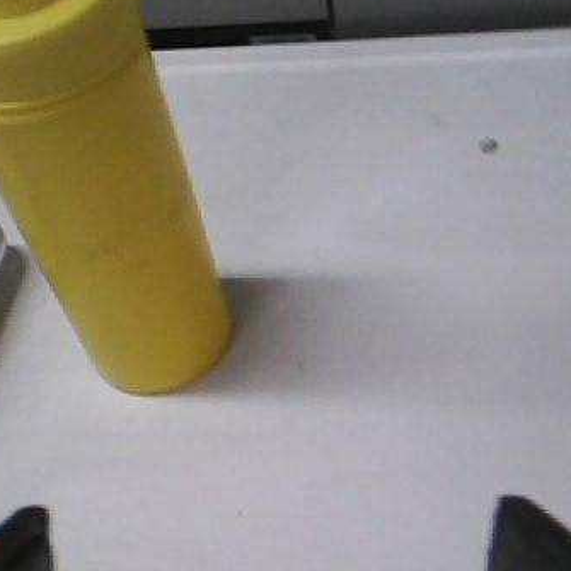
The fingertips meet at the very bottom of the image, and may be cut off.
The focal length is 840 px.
To get the tool pointing straight at the bottle at (x=91, y=183), which way do I go and by how much?
Answer:
You'd go 0.056 m to the left and 0.027 m up.
how far in front of the tool tip is the bottle at (x=91, y=183), along the approach
Answer:
Something like 0.144 m.
